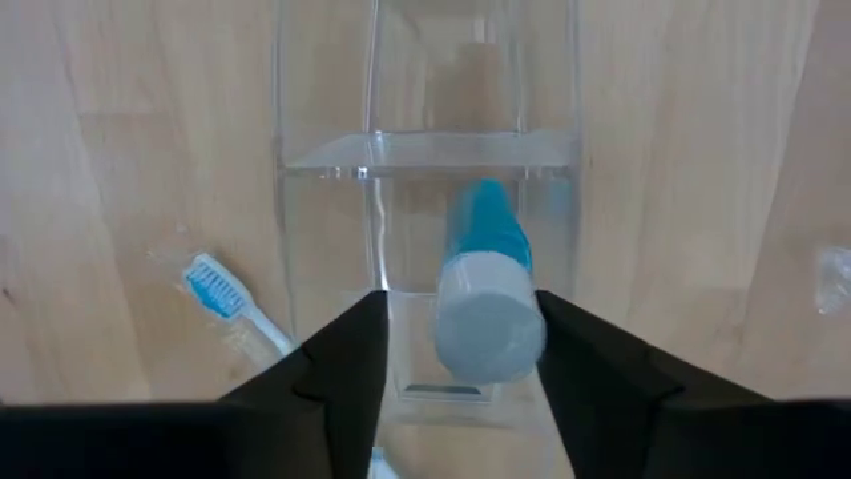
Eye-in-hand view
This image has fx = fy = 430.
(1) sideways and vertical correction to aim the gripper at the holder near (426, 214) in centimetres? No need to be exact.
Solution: 1 left, 0 up
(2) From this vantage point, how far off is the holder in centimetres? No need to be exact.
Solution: 18
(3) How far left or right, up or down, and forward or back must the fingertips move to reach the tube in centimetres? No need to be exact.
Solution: 0 right, 2 up, 2 back
